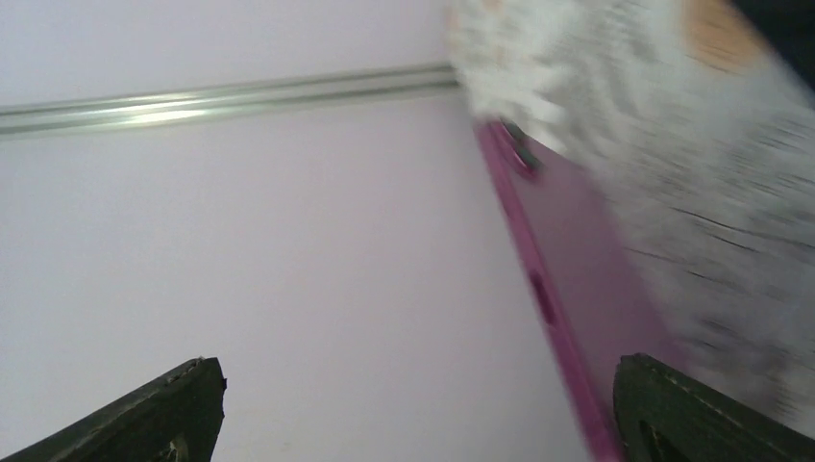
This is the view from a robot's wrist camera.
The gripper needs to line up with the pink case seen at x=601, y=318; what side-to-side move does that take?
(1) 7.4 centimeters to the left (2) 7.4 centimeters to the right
2
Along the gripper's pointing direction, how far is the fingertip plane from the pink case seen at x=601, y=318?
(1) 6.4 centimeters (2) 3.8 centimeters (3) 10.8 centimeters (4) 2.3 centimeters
1
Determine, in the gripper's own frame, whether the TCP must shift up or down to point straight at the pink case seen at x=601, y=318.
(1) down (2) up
1
